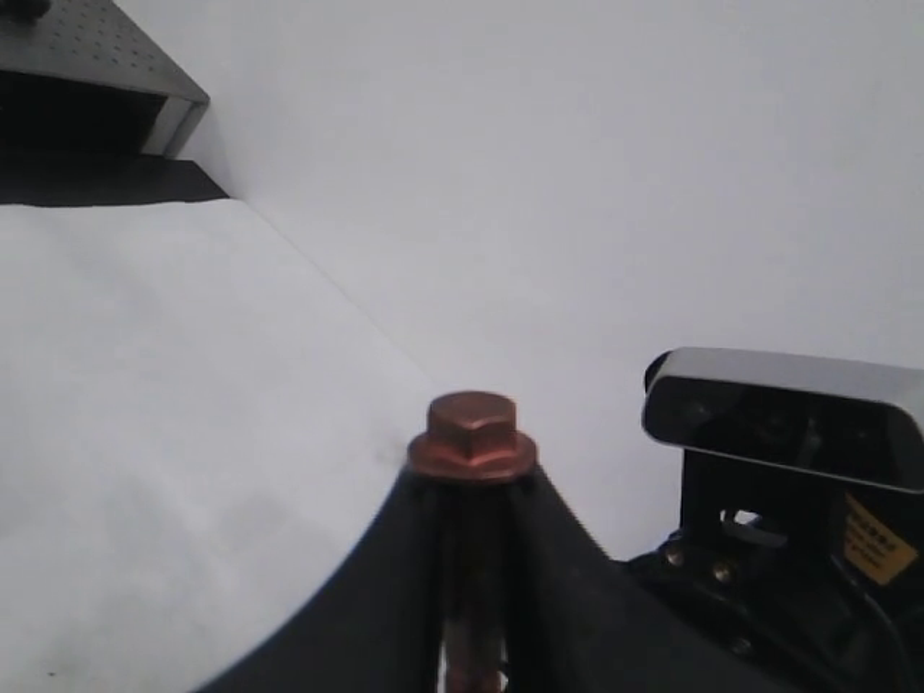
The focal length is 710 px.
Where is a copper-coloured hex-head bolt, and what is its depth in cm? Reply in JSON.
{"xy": [472, 441], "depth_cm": 10.5}
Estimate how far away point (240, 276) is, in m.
0.612
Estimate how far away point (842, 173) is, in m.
0.495
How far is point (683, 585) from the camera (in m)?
0.185
